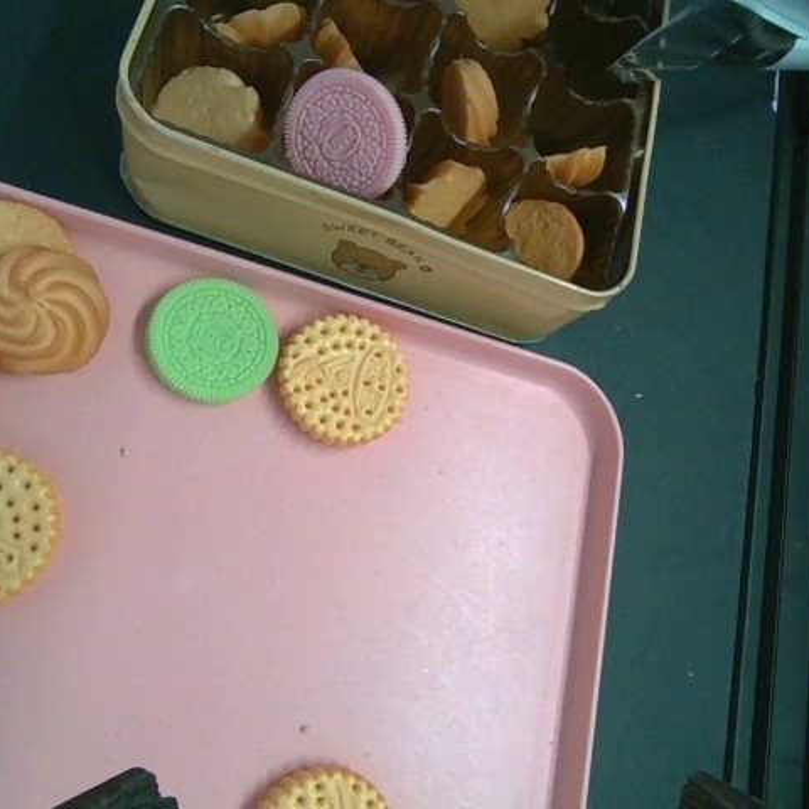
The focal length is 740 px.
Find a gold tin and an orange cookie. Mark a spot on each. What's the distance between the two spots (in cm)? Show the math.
Gold tin: pixel (223, 192), depth ≈ 23.8 cm
Orange cookie: pixel (342, 375), depth ≈ 26.2 cm
Difference across the image ≈ 6.9 cm
Depth difference = 26.2 − 23.8 = 2.4 cm
Distance = √(difference across the image² + depth difference²) = √(6.9² + 2.4²) = 7.3 cm
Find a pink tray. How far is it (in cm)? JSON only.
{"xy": [307, 605], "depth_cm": 25.1}
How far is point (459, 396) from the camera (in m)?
0.288
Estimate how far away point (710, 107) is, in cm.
37.7
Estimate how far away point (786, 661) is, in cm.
32.1
